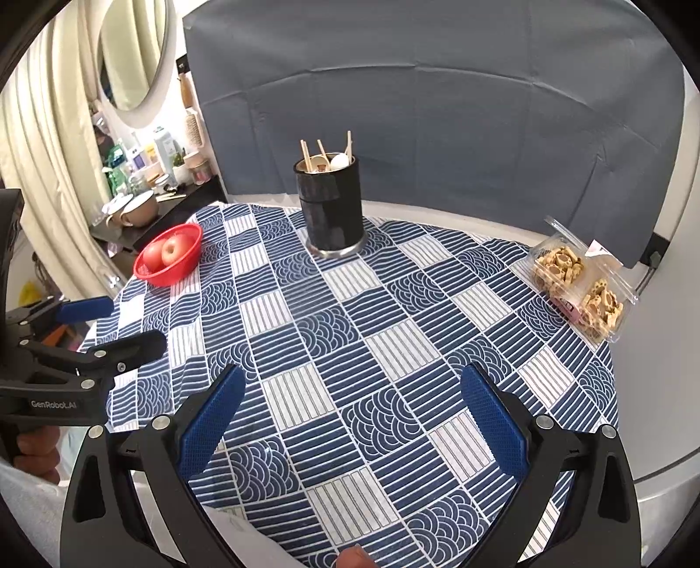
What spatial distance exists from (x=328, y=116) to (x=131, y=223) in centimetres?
56.8

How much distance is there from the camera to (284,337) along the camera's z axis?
0.364 m

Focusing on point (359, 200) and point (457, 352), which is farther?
point (359, 200)

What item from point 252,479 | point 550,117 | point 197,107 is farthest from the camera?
point 197,107

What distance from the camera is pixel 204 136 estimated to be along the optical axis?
0.598 m

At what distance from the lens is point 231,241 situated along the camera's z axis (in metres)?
0.548

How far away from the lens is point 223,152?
0.633 metres

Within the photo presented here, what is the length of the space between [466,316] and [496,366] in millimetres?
87

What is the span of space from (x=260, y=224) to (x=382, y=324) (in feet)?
1.251

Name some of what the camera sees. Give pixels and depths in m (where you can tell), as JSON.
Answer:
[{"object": "round table", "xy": [456, 320], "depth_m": 0.357}, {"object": "oval mirror", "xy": [131, 53]}]

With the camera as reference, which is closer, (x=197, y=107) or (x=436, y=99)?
(x=436, y=99)

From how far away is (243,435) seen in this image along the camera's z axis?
0.882 feet

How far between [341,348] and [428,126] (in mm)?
412

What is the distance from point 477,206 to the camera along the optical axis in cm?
49.0

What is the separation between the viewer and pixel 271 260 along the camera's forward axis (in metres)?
0.483

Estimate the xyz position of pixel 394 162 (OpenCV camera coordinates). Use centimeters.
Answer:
(9.2, -25.7, 49.6)

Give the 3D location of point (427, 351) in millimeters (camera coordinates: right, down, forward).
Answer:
(100, 79, 330)

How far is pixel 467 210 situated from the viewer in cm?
50.7
